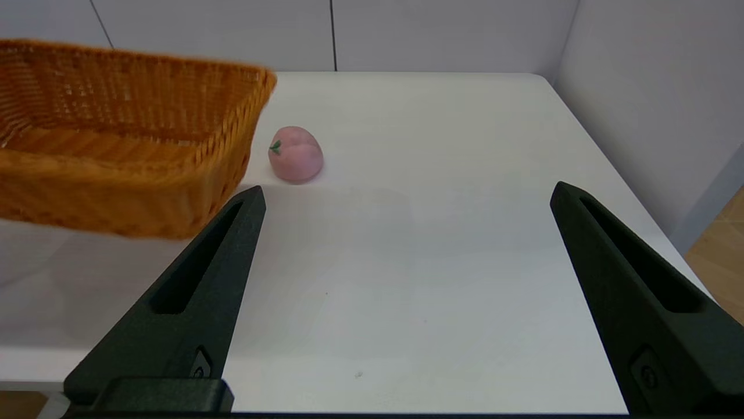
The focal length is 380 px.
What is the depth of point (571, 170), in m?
0.436
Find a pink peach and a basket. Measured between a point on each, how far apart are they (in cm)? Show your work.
Pink peach: at (293, 153), depth ≈ 40.3 cm
Basket: at (117, 117), depth ≈ 39.5 cm
Difference across the image ≈ 19.0 cm
Depth difference = 40.3 - 39.5 = 0.8 cm
Straight-line distance = √(difference across the image² + depth difference²) = √(19.0² + 0.8²) = 19.0 cm
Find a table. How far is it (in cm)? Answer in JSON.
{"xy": [436, 262], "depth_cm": 33.1}
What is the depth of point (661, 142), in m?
0.405
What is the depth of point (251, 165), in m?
0.449
